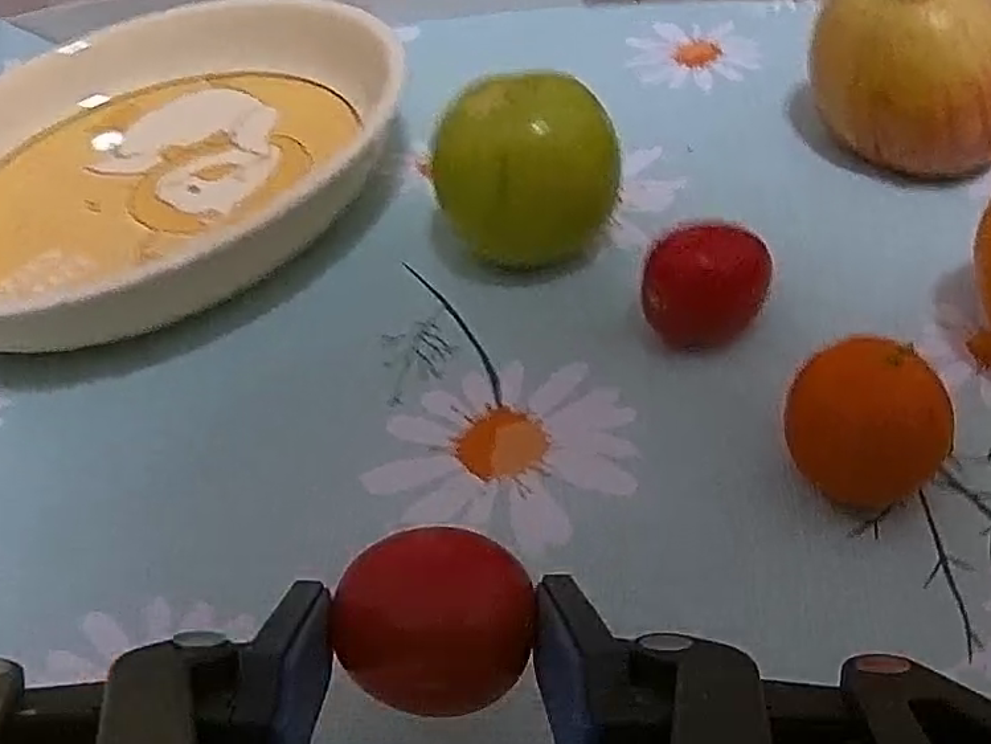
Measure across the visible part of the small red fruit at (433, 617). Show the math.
Physical span ≈ 2.9 cm
Edge pixels: (428, 717), (439, 525)
Span in the image = √((439 - 428)² + (717 - 525)²) = 192 px
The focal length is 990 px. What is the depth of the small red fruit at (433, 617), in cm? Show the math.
Depth = focal length · physical span / span in the image = 990 · 2.9 / 192 = 15.0 cm
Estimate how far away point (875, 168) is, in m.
0.29
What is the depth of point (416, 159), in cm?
32.9
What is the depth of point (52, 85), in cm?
38.1
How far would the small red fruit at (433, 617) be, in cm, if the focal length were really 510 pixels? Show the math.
Depth = focal length · physical span / span in the image = 510 · 2.9 / 192 = 7.7 cm
